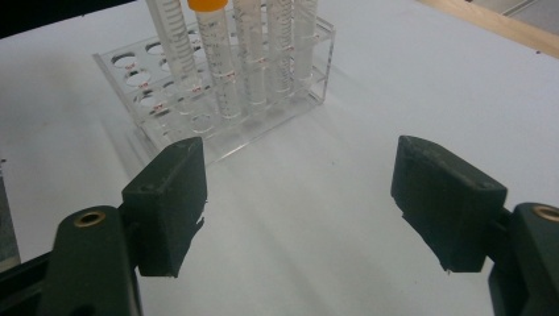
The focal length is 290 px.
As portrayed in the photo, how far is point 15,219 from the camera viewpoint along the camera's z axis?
198mm

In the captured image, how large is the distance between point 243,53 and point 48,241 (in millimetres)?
181

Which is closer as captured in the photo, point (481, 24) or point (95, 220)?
point (95, 220)

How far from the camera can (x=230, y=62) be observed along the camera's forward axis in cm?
18.2

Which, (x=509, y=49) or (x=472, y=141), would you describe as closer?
(x=472, y=141)

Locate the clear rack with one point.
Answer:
(218, 124)

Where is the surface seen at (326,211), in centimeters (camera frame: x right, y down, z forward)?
(3.3, 3.7, 20.0)

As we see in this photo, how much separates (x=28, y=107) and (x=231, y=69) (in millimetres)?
217

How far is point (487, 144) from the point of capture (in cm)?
23.5

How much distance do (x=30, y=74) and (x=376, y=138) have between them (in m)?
0.35

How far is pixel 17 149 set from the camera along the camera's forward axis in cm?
23.6

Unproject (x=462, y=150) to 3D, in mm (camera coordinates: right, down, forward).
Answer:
(149, -7, 231)

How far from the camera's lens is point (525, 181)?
21.3 cm

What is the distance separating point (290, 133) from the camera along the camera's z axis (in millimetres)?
244

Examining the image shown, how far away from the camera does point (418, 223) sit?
0.09 m

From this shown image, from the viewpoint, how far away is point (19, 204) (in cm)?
20.5

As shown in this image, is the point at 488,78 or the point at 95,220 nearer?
the point at 95,220

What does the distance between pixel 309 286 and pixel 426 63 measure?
261 mm
